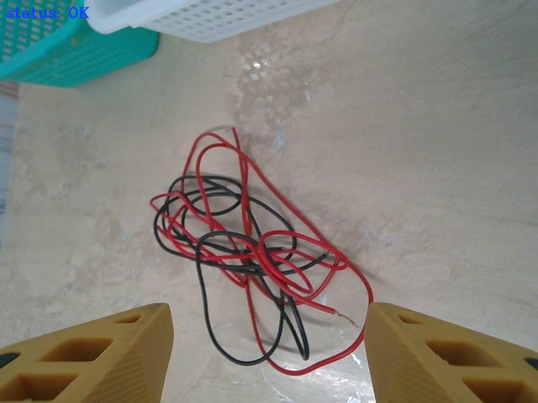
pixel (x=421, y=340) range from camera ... 2.8 inches
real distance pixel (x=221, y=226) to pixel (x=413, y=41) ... 8.2 inches
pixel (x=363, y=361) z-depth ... 8.9 inches
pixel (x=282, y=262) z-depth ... 9.8 inches
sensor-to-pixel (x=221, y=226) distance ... 11.8 inches
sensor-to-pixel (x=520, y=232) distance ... 7.4 inches
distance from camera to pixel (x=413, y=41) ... 9.0 inches
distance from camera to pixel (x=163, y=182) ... 13.9 inches
